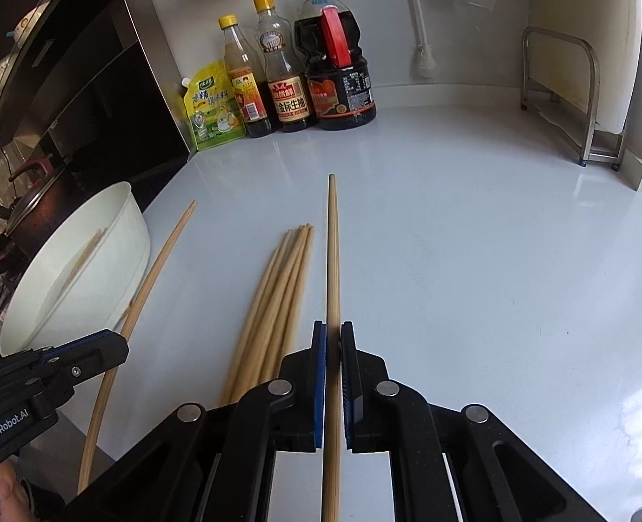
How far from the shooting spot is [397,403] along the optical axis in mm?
70

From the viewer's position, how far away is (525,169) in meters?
0.26

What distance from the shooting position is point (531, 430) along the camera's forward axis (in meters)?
0.11

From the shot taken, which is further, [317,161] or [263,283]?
[317,161]

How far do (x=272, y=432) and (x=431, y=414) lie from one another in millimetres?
42

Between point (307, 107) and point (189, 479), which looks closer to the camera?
point (189, 479)

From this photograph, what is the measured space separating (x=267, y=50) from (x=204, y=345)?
42.5cm

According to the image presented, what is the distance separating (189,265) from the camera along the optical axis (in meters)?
0.28

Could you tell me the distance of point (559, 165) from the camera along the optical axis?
0.25 m

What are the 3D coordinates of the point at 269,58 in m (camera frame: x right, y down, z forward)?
(-0.086, -0.326, 0.373)

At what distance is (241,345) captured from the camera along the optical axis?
7.57 inches

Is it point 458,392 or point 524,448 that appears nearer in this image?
point 524,448

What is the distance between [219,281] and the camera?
248mm

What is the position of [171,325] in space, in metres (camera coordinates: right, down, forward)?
(-0.134, 0.057, 0.226)

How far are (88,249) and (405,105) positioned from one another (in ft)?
1.93

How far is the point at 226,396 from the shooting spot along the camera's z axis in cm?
16.7

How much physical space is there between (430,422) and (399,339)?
0.369 ft
